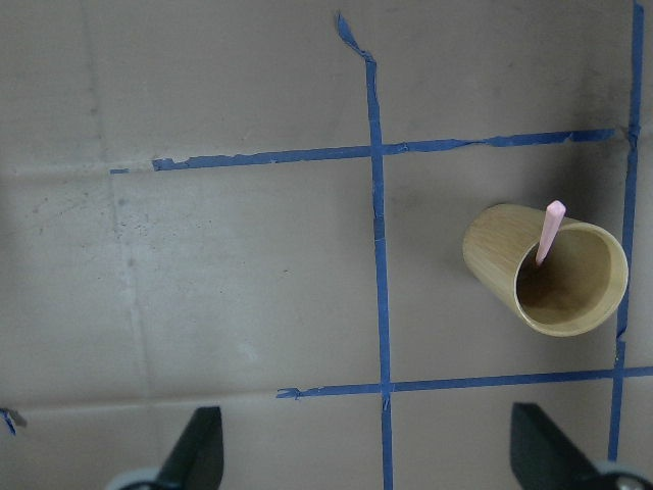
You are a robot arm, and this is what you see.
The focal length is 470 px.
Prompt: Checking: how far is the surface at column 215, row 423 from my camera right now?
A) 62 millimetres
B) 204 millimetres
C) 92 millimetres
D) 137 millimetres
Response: D

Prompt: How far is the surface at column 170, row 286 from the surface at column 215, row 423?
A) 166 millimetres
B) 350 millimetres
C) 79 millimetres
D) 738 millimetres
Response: B

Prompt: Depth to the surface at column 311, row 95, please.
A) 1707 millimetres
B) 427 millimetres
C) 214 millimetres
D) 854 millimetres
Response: B

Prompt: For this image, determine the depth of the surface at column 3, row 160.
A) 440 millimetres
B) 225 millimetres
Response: A

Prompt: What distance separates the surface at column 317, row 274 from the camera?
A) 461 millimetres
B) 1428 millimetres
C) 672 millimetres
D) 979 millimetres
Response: A

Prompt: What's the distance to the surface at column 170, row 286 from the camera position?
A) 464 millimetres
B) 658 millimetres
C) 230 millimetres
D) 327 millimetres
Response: A

